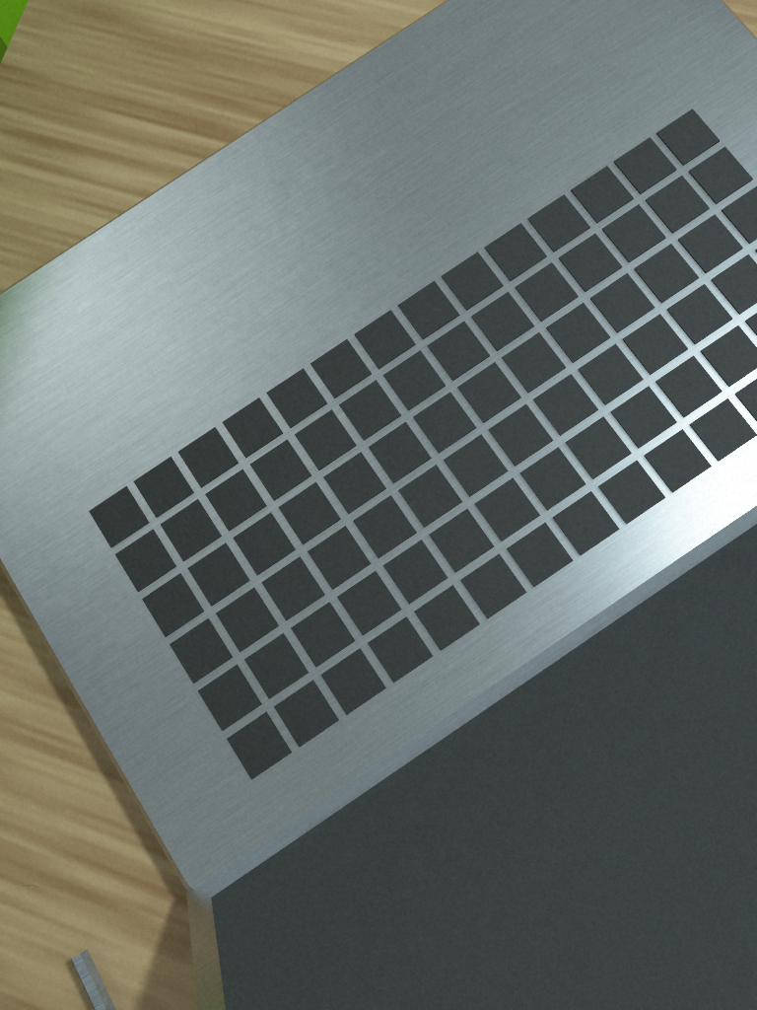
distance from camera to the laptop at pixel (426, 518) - 0.364 metres
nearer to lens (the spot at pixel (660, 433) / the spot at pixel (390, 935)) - The spot at pixel (390, 935)
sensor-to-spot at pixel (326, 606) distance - 0.361 metres
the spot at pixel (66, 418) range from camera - 0.386 metres
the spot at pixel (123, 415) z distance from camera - 0.384 metres
